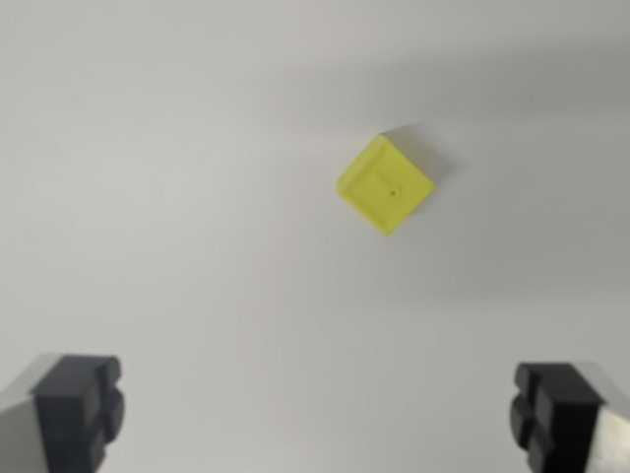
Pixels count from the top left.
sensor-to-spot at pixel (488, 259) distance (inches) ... 17.3
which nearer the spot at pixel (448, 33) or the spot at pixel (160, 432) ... spot at pixel (448, 33)
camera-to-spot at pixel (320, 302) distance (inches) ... 17.8
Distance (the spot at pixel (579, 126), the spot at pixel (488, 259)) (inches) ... 5.2
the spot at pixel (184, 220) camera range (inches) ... 17.1
